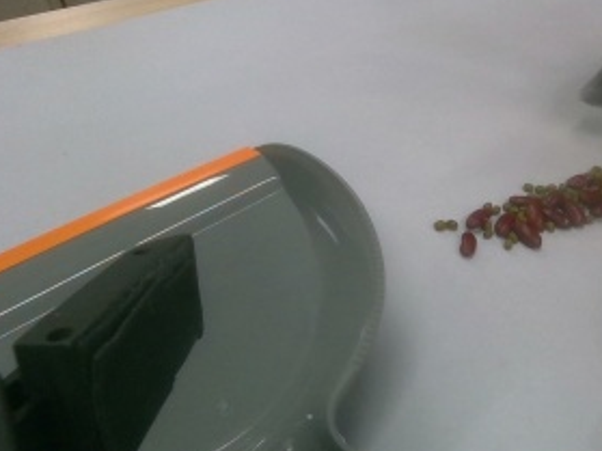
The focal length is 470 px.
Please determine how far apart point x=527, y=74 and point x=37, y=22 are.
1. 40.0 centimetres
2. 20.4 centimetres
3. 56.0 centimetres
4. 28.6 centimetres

1

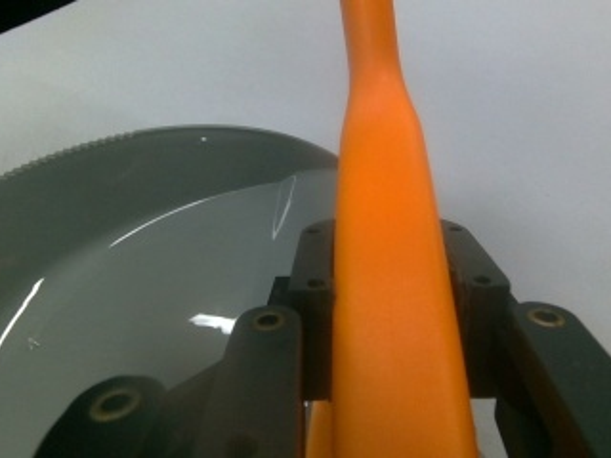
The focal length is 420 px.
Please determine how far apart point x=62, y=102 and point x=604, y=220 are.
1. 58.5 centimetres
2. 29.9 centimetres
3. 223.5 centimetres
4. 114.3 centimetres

2

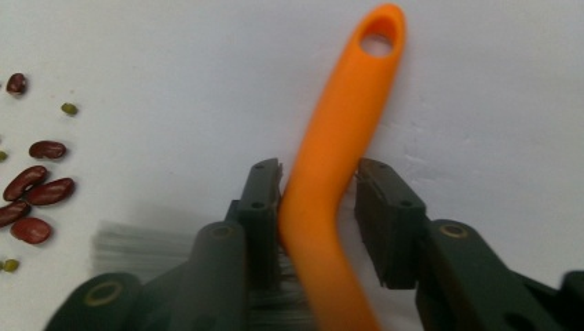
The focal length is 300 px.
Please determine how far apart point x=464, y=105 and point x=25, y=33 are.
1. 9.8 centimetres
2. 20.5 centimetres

2

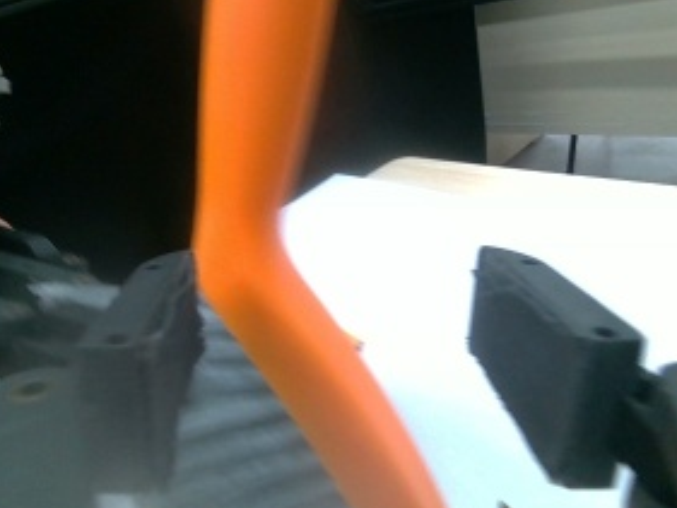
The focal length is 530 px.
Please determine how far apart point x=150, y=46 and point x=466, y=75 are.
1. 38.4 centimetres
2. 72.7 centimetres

2

